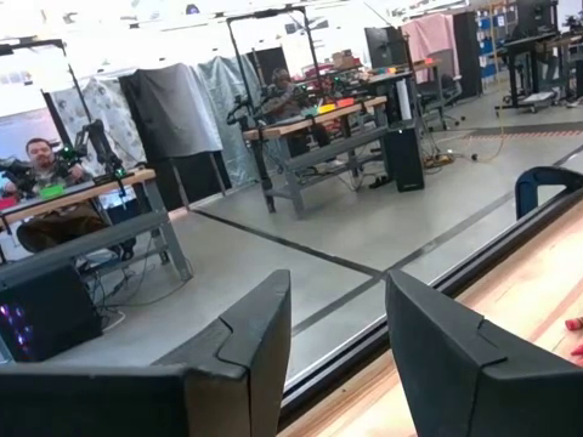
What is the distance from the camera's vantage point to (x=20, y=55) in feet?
10.313

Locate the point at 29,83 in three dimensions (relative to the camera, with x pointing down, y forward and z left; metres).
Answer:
(-1.187, 3.523, 2.292)

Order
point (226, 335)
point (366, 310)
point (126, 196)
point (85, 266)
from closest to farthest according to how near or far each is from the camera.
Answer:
point (226, 335), point (366, 310), point (85, 266), point (126, 196)

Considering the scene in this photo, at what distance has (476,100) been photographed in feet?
18.100

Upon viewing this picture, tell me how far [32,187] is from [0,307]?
88.7 cm

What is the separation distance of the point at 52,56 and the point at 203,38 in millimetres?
2116

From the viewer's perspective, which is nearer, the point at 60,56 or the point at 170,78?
the point at 60,56

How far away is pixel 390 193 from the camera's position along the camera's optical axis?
12.347ft

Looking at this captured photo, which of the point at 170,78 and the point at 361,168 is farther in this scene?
the point at 170,78

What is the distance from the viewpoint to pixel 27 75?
350.7 centimetres

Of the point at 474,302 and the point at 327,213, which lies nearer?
the point at 474,302

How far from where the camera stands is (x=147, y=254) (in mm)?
3218

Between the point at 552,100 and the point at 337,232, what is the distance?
3.878 meters

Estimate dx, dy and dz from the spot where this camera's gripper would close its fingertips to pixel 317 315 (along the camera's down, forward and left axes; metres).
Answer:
(0.509, 2.040, -0.130)

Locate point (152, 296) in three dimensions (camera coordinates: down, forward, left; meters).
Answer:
(0.585, 2.967, 1.034)

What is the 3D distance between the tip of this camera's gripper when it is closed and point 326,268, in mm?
2567

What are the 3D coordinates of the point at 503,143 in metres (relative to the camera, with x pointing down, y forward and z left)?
(-0.834, 4.282, -2.368)

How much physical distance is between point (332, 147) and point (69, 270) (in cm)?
235.3

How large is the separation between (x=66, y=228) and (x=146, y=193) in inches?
25.99

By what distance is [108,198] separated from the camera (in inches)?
128.20

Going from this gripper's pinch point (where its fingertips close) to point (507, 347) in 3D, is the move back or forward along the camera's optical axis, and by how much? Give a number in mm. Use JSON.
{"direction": "back", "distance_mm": 47}

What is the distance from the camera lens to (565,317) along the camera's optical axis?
0.347 m

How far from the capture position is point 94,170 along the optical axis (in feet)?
10.242

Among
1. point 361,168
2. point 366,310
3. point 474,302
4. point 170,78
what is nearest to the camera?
point 474,302

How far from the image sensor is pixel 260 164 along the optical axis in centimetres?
411.0

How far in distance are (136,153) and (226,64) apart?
1.607 meters

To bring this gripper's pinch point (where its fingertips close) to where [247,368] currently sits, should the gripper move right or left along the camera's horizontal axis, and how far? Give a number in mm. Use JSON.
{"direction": "left", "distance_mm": 21}
